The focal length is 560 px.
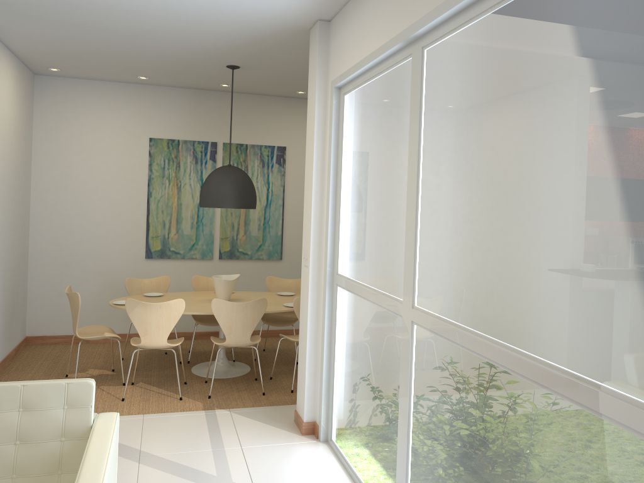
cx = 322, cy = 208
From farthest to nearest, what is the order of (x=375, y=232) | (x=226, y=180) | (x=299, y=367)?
(x=226, y=180), (x=299, y=367), (x=375, y=232)

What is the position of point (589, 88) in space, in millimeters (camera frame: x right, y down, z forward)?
(824, -368, 1715)

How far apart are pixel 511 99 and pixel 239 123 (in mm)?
5465

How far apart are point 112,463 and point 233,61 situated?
4.18 meters

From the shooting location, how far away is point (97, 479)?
202 centimetres

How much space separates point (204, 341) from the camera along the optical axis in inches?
278

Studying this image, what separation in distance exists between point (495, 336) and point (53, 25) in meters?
4.36

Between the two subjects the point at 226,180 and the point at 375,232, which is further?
the point at 226,180

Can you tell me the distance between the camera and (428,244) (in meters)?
2.72

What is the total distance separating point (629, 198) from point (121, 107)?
635cm

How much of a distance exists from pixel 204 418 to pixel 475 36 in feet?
11.9

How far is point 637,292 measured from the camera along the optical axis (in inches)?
59.8

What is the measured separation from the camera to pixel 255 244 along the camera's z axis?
7286 millimetres

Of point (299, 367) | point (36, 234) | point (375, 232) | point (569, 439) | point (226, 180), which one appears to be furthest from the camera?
point (36, 234)

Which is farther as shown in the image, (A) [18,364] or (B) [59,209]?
(B) [59,209]

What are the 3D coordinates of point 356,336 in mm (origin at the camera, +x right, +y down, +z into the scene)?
(230, 843, 3661)

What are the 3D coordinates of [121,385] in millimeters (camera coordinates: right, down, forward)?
(-1894, 1676, 5264)

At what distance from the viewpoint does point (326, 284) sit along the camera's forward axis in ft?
13.6

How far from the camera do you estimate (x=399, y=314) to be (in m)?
3.00

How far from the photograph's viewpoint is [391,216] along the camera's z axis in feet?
10.4

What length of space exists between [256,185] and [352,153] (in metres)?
3.57

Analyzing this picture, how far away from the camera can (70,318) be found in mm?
6707

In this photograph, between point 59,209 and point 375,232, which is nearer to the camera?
point 375,232
